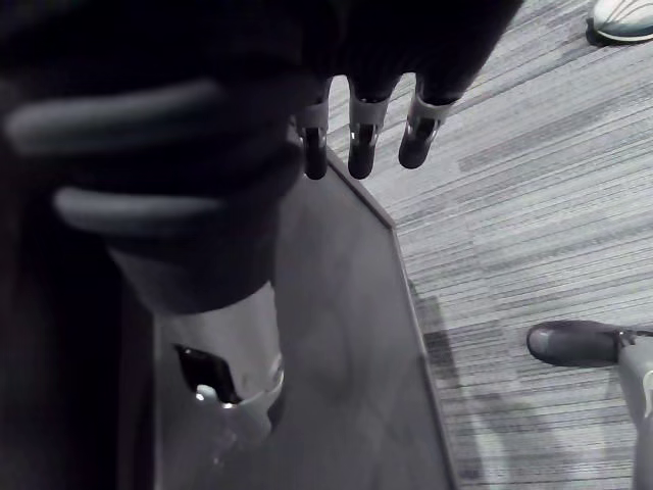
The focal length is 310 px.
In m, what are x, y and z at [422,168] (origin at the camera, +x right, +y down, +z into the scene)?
(0.240, -0.199, 0.703)

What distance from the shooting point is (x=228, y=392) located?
60 millimetres

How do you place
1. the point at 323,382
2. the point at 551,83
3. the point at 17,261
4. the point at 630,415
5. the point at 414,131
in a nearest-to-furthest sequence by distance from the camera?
the point at 17,261
the point at 414,131
the point at 323,382
the point at 630,415
the point at 551,83

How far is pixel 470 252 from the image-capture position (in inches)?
24.20

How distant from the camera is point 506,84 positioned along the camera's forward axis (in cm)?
65.8

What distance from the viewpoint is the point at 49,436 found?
0.185 feet

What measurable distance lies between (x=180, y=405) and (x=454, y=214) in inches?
26.10

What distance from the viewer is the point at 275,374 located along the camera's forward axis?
7.1 cm

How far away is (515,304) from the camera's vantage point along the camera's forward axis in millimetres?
559

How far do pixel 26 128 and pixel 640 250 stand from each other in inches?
28.49

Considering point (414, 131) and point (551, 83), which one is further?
point (551, 83)

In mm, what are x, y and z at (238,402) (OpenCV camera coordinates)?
(-16, 30, 62)

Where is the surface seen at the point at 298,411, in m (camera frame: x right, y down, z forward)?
(-0.011, 0.088, 0.174)

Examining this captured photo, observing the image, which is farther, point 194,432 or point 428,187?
point 428,187

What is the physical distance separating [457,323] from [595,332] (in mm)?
205

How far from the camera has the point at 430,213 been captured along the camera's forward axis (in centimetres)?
67.1

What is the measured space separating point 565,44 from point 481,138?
0.247 meters

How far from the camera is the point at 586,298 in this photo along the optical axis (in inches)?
20.16

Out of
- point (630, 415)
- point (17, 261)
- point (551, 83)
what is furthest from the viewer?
point (551, 83)

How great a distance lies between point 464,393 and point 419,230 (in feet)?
1.092

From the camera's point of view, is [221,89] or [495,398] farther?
[495,398]

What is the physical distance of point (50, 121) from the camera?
39 millimetres

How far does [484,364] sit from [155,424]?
0.616 metres
